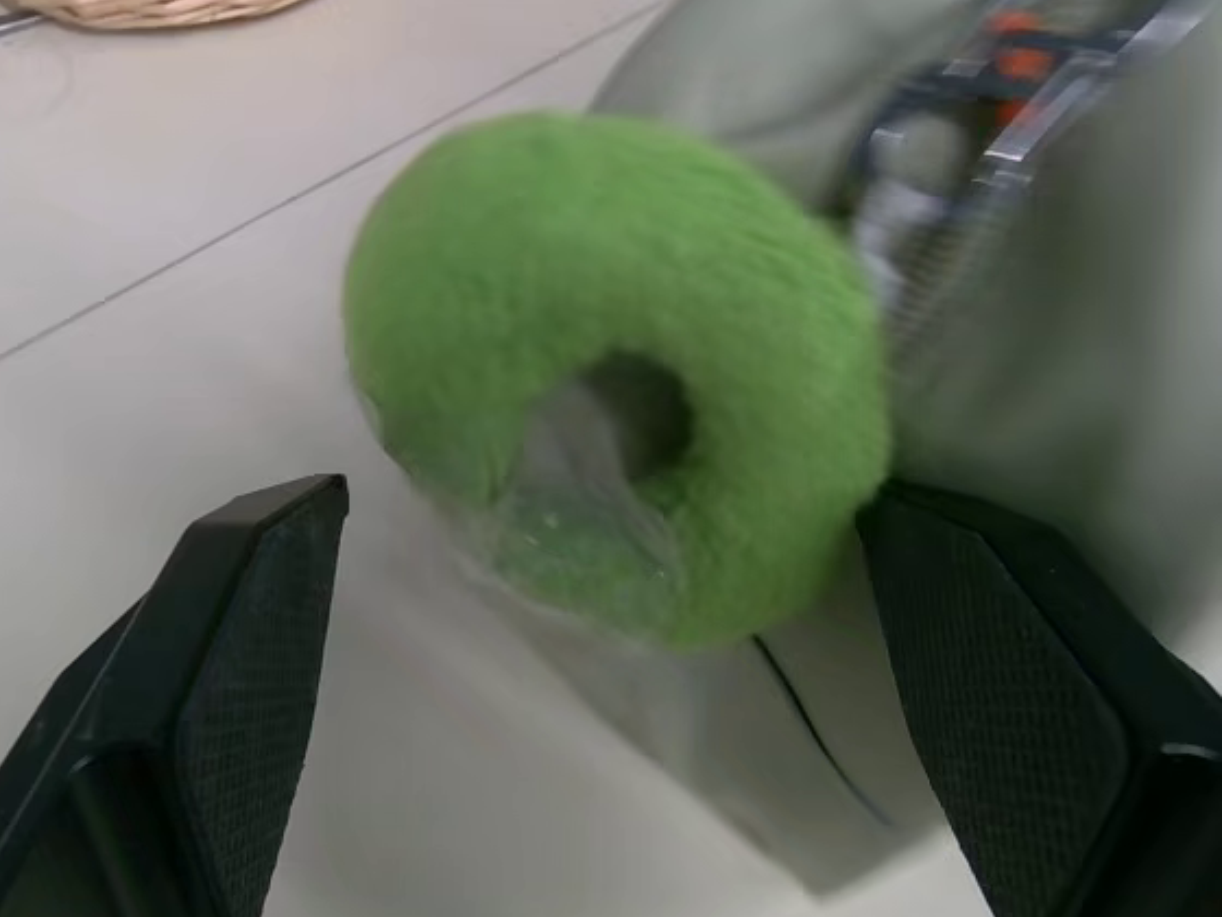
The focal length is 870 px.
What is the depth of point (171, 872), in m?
0.062
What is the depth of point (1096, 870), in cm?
6.1
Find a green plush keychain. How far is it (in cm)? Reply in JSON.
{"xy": [546, 245], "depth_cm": 7.8}
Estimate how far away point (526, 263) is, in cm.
7.8
